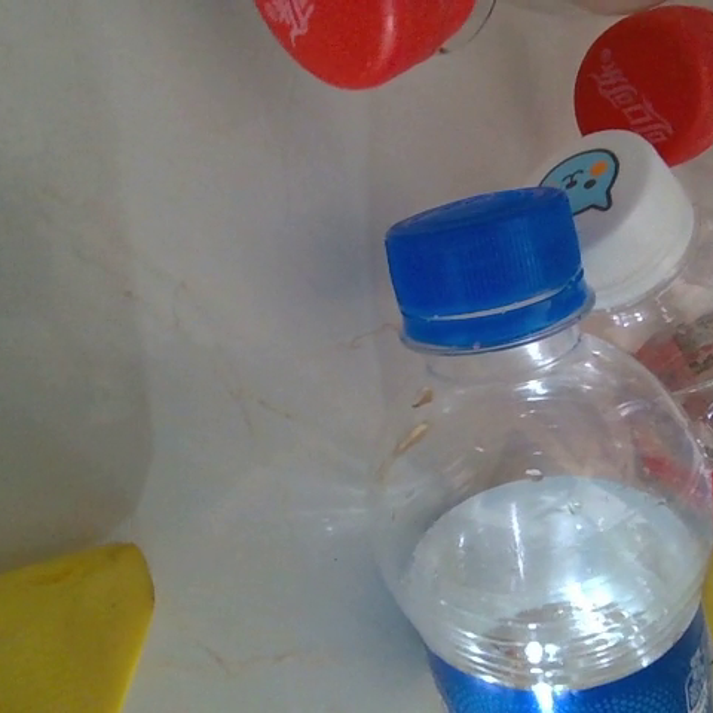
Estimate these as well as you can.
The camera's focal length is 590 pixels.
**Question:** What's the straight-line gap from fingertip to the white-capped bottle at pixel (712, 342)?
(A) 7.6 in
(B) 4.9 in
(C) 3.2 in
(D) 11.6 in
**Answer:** (C) 3.2 in

